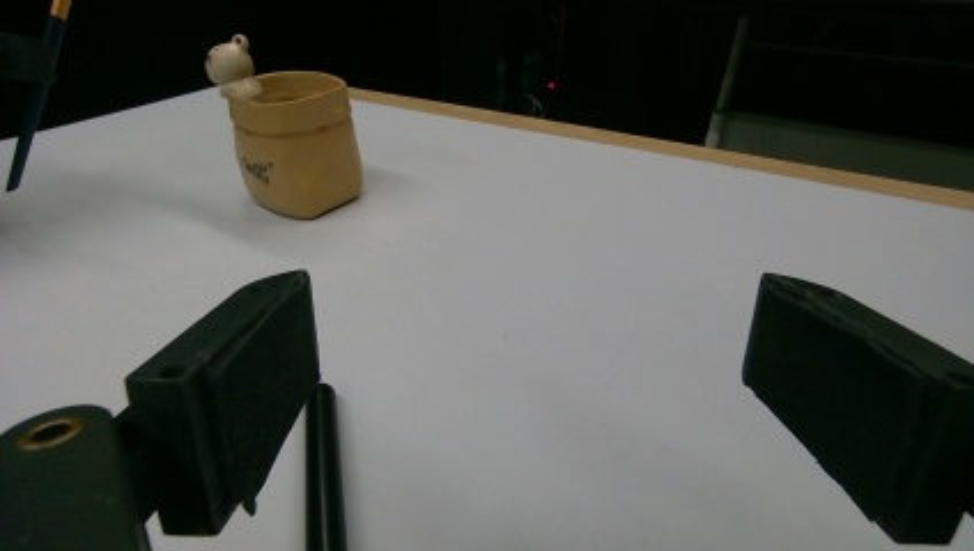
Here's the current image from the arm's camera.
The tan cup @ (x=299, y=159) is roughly 0.08 m across.
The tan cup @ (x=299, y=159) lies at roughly 0.30 m from the camera.
